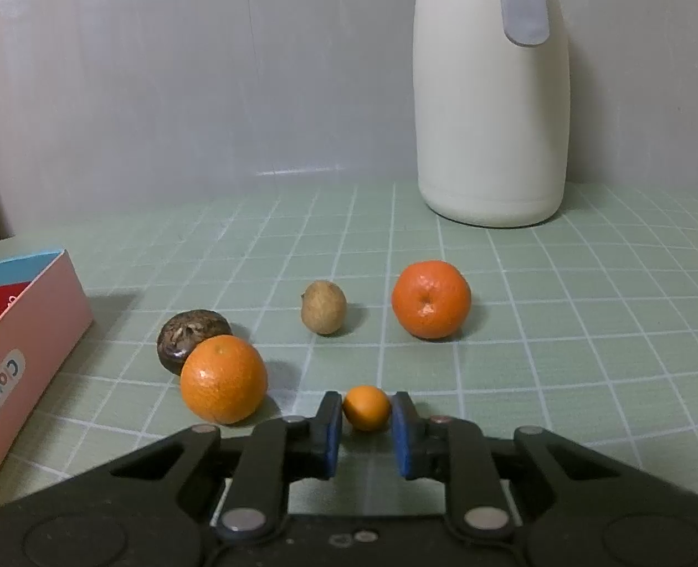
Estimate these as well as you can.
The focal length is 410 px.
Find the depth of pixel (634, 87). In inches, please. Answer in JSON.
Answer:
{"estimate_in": 12.3}
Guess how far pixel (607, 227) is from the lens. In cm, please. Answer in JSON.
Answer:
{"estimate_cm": 28.1}
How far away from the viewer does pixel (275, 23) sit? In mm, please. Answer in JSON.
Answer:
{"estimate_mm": 348}
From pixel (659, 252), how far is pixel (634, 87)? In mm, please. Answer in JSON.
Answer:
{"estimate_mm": 199}
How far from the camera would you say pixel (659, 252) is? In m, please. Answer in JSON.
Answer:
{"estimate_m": 0.245}
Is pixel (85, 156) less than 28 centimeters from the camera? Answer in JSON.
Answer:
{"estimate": false}
